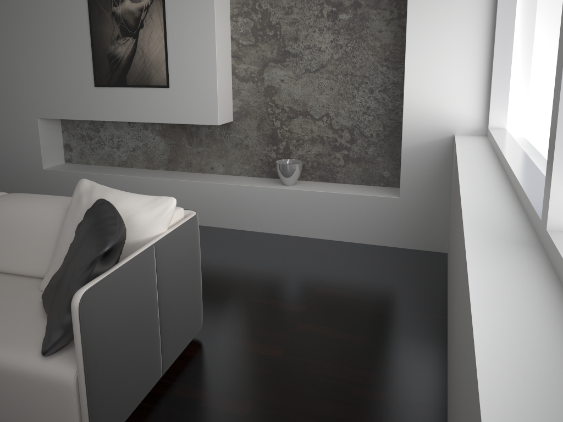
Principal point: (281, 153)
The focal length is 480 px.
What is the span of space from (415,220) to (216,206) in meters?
1.61

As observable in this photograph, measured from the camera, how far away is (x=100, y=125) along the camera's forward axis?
15.2 ft

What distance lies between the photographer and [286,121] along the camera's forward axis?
4022 mm

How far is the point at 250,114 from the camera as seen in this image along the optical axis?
162 inches

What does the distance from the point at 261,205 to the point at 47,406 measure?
2.39m

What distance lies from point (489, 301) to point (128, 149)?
4015mm

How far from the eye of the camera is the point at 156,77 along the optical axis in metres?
4.01

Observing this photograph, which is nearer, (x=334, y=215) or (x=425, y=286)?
(x=425, y=286)

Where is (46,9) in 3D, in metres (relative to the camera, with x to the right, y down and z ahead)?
(-2.06, -1.26, 4.25)

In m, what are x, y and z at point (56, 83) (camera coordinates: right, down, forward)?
(-2.02, -0.62, 4.36)

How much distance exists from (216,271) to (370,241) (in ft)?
3.95

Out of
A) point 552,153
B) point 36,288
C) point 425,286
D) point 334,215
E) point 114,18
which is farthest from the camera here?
point 114,18

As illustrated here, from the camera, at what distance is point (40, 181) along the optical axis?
4.63 m

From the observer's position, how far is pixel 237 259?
11.3 feet

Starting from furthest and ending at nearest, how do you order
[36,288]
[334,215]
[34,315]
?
[334,215] → [36,288] → [34,315]

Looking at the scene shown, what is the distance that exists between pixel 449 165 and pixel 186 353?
7.02ft

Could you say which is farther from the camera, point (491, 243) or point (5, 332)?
point (5, 332)

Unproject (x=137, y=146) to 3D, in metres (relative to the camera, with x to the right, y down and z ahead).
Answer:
(-1.35, -0.06, 4.54)

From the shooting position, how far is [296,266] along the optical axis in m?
3.31

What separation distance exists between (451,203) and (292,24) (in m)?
1.82

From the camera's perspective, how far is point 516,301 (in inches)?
41.6

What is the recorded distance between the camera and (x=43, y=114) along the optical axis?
447cm

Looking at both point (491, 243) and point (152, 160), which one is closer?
point (491, 243)
